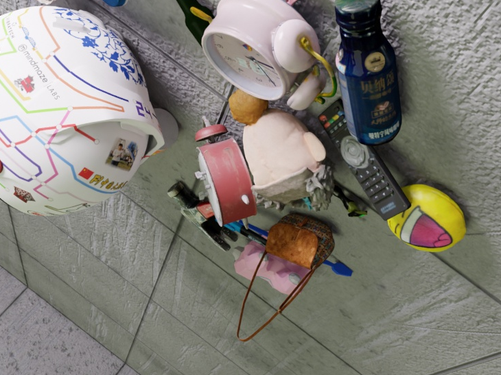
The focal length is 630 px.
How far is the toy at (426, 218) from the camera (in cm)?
71.7
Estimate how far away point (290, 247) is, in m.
0.838
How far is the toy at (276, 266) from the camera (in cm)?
101.0
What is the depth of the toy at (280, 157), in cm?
74.7
